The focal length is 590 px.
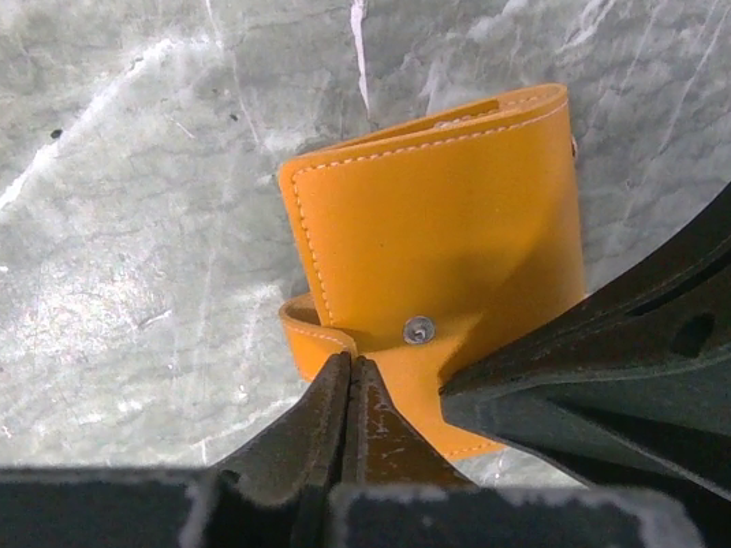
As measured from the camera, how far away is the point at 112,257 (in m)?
0.169

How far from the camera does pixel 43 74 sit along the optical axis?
14.8 cm

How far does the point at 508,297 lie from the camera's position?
0.157 m

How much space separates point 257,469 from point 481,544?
0.171 feet

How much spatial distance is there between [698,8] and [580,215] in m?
0.063

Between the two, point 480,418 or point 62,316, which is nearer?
point 480,418

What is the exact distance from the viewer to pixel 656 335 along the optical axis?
0.355 feet

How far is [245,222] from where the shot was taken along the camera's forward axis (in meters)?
0.169

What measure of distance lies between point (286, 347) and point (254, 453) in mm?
103

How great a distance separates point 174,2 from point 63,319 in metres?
0.095

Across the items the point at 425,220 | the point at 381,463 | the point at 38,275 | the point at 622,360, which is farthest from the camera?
the point at 38,275

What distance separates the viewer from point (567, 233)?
0.513 feet

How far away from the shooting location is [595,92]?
16.4 centimetres

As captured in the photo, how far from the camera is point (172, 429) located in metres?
0.195

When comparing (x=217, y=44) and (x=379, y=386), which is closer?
(x=379, y=386)

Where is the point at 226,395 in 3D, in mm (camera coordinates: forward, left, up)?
(192, 45, -40)

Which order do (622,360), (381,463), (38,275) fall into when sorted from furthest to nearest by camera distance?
(38,275), (622,360), (381,463)

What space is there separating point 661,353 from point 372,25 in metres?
0.104

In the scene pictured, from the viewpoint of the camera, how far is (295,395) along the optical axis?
0.640 feet

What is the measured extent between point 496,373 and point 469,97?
0.074 meters

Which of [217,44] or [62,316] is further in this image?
[62,316]

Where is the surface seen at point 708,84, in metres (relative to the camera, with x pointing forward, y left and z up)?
(0.166, -0.097, 0.054)

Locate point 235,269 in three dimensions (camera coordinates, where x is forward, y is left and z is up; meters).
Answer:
(0.174, 0.038, 0.001)
